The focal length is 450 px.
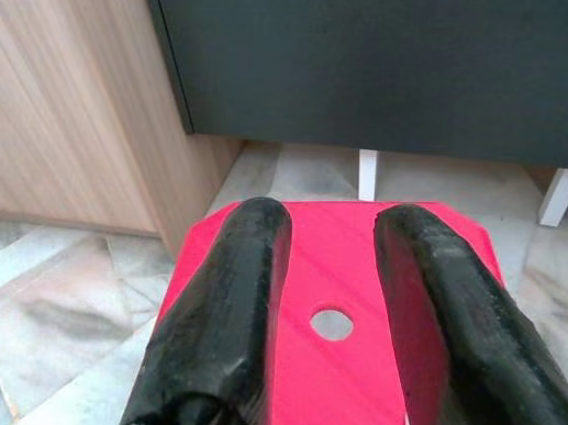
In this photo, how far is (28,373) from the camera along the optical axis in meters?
0.786

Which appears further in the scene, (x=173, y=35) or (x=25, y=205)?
(x=25, y=205)

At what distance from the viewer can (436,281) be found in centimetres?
6.5

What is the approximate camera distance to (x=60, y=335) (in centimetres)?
83.7

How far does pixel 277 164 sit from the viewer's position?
1148mm

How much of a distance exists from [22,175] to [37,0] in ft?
1.279

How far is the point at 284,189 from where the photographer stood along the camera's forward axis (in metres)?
1.073

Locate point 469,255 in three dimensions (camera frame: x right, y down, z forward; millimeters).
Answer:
(30, 7, 70)

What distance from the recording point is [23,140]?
795 mm

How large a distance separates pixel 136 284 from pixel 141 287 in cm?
1.3

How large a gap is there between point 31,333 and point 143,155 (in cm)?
40.6

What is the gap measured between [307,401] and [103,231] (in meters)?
0.865

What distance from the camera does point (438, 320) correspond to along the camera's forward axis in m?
0.061

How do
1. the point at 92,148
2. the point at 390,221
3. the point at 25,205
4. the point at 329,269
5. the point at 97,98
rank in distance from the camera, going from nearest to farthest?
1. the point at 390,221
2. the point at 329,269
3. the point at 97,98
4. the point at 92,148
5. the point at 25,205

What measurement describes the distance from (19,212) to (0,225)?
0.152 metres

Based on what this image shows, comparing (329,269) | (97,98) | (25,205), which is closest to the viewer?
(329,269)

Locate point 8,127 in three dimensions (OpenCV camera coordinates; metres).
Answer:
(-0.471, -0.144, 0.785)

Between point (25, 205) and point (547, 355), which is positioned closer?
point (547, 355)

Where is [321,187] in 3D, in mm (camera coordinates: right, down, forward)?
(90, -60, 1063)

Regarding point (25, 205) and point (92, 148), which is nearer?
point (92, 148)

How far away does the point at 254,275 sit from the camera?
0.066 metres

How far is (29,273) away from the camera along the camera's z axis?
955mm

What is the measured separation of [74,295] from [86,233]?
0.177m
